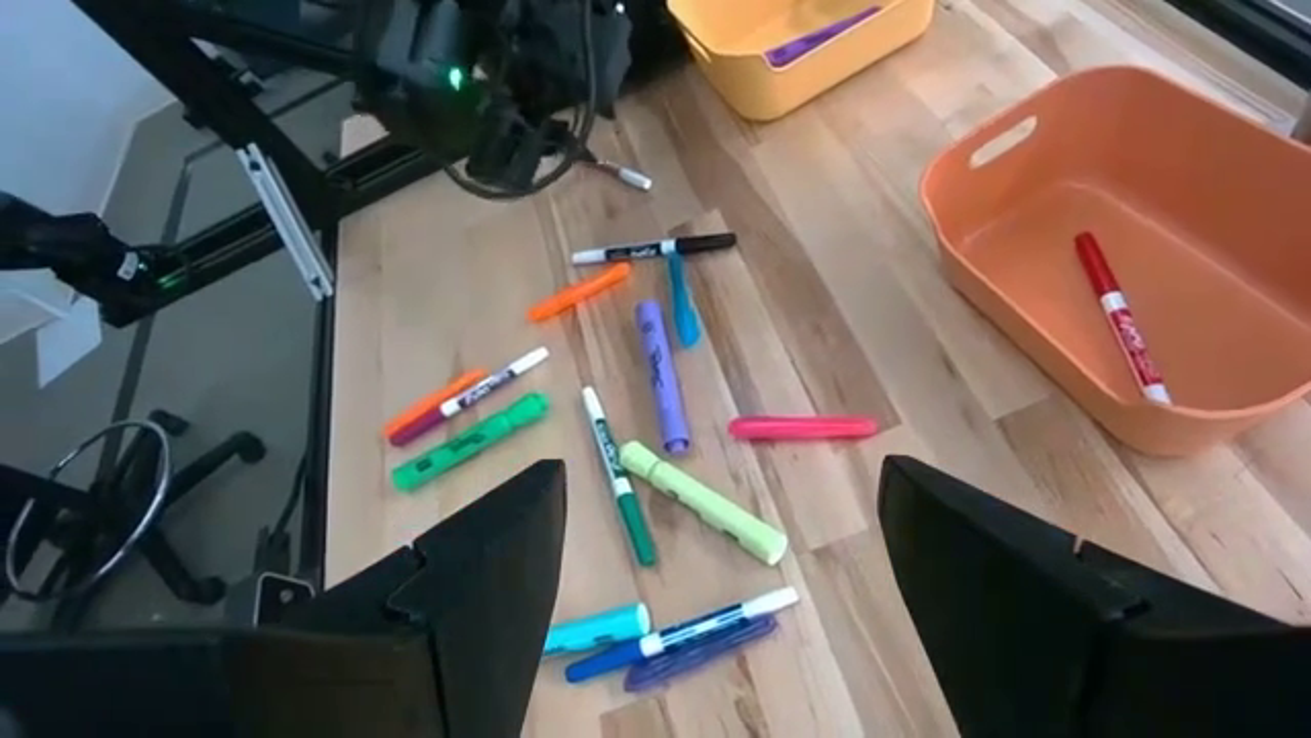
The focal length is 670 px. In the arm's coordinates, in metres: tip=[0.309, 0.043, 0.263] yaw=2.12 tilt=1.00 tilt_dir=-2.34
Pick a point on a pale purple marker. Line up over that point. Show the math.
Pale purple marker: pixel (658, 351)
Spot straight below the gripper: (898, 703)
Offset right in the image ~ -0.115 m
Offset up in the image ~ 0.219 m
Image right, in the arm's axes = (cos(yaw), sin(yaw)) = (cos(2.12), sin(2.12)) = (-0.522, 0.853)
Image up, in the arm's axes = (-sin(yaw), cos(yaw)) = (-0.853, -0.522)
Move = offset right * image right + offset up * image up = -0.115 * (-0.522, 0.853) + 0.219 * (-0.853, -0.522) = (-0.127, -0.212) m
Target = tip + move = (0.309, 0.043) + (-0.127, -0.212) = (0.182, -0.169) m
Length of the move = sqrt((-0.127)**2 + (-0.212)**2) = 0.247 m
Lined up before the move (within 0.02 m)? 0.247 >= 0.02, so no
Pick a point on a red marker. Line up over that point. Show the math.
Red marker: pixel (1086, 244)
Spot straight below the gripper: (898, 703)
Offset right in the image ~ 0.155 m
Offset up in the image ~ 0.240 m
Image right, in the arm's axes = (cos(yaw), sin(yaw)) = (cos(2.12), sin(2.12)) = (-0.522, 0.853)
Image up, in the arm's axes = (-sin(yaw), cos(yaw)) = (-0.853, -0.522)
Move = offset right * image right + offset up * image up = 0.155 * (-0.522, 0.853) + 0.240 * (-0.853, -0.522) = (-0.286, 0.007) m
Target = tip + move = (0.309, 0.043) + (-0.286, 0.007) = (0.023, 0.050) m
Length of the move = sqrt((-0.286)**2 + 0.007**2) = 0.286 m
Lined up before the move (within 0.02 m)? 0.286 >= 0.02, so no
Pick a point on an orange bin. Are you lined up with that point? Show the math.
Orange bin: pixel (1117, 156)
Spot straight below the gripper: (898, 703)
Offset right in the image ~ 0.185 m
Offset up in the image ~ 0.284 m
Image right, in the arm's axes = (cos(yaw), sin(yaw)) = (cos(2.12), sin(2.12)) = (-0.522, 0.853)
Image up, in the arm's axes = (-sin(yaw), cos(yaw)) = (-0.853, -0.522)
Move = offset right * image right + offset up * image up = 0.185 * (-0.522, 0.853) + 0.284 * (-0.853, -0.522) = (-0.339, 0.010) m
Target = tip + move = (0.309, 0.043) + (-0.339, 0.010) = (-0.030, 0.053) m
Length of the move = sqrt((-0.339)**2 + 0.010**2) = 0.339 m
Lined up (within 0.02 m)? 0.339 >= 0.02, so no
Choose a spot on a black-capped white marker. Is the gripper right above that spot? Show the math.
Black-capped white marker: pixel (689, 244)
Spot straight below the gripper: (898, 703)
Offset right in the image ~ -0.093 m
Offset up in the image ~ 0.317 m
Image right, in the arm's axes = (cos(yaw), sin(yaw)) = (cos(2.12), sin(2.12)) = (-0.522, 0.853)
Image up, in the arm's axes = (-sin(yaw), cos(yaw)) = (-0.853, -0.522)
Move = offset right * image right + offset up * image up = -0.093 * (-0.522, 0.853) + 0.317 * (-0.853, -0.522) = (-0.222, -0.245) m
Target = tip + move = (0.309, 0.043) + (-0.222, -0.245) = (0.087, -0.202) m
Length of the move = sqrt((-0.222)**2 + (-0.245)**2) = 0.331 m
Lined up (within 0.02 m)? 0.331 >= 0.02, so no
